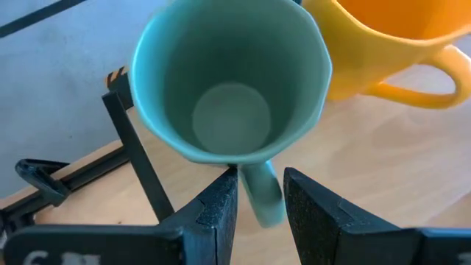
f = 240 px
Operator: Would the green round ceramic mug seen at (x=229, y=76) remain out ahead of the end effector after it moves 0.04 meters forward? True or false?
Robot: True.
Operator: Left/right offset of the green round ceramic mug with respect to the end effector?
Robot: Left: 0.015 meters.
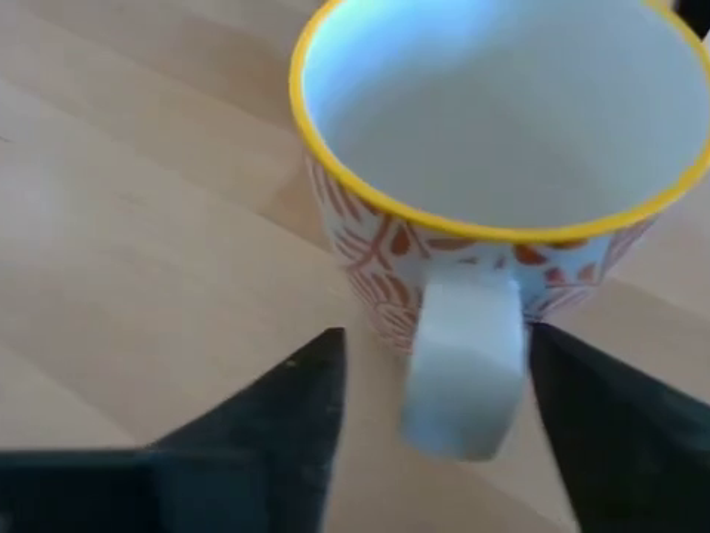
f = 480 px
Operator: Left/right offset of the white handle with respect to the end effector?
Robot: Right: 0.002 meters.
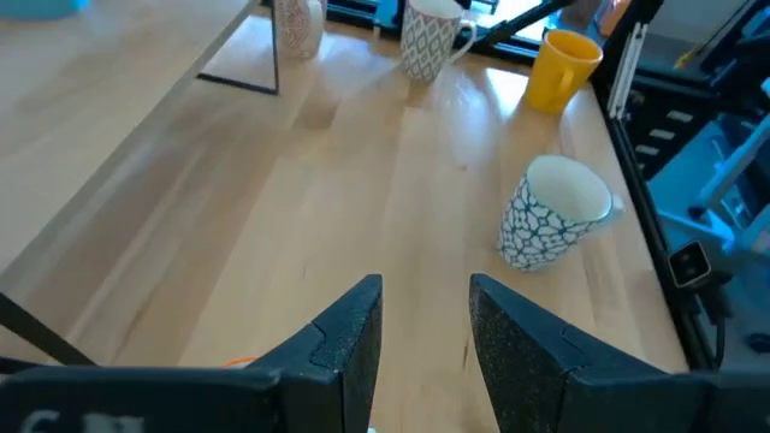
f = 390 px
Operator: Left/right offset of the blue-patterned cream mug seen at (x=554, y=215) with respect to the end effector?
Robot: Right: 0.136 meters.
